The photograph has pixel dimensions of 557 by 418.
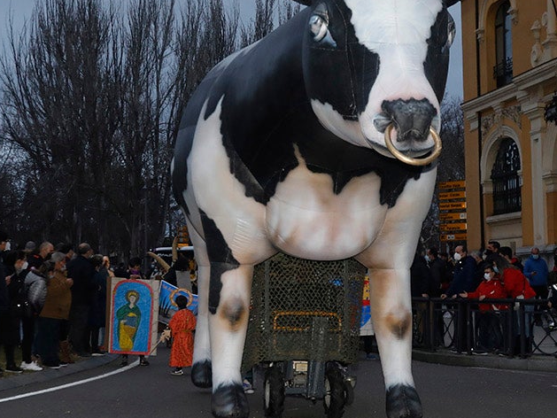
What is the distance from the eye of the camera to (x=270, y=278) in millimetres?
7665

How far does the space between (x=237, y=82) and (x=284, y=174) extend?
0.73 metres

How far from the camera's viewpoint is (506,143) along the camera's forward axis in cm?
3127

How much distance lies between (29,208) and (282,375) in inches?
1232

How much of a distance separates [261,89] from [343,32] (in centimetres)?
95

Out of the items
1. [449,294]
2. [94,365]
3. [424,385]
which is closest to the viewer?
[424,385]

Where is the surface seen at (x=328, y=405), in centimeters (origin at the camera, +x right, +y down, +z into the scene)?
(39, 154, 854)

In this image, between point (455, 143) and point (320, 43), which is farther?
point (455, 143)

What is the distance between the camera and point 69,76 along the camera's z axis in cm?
3483

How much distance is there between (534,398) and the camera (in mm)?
10747

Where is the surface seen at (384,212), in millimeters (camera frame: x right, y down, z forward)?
(673, 25, 6885)

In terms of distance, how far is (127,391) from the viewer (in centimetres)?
1136

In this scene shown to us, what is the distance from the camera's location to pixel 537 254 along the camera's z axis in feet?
68.4

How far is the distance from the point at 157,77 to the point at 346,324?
96.2 ft

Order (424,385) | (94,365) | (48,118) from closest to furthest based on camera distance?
(424,385) → (94,365) → (48,118)

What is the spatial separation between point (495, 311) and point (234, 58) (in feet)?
31.7

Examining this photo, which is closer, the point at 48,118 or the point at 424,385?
the point at 424,385

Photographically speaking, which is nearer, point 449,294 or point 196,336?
point 196,336

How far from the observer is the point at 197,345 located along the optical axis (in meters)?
9.66

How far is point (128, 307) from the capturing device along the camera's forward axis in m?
15.0

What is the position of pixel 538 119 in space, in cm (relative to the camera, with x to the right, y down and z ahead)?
(674, -233, 2812)

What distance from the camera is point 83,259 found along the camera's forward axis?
15.4 meters

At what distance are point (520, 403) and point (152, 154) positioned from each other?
26673 millimetres
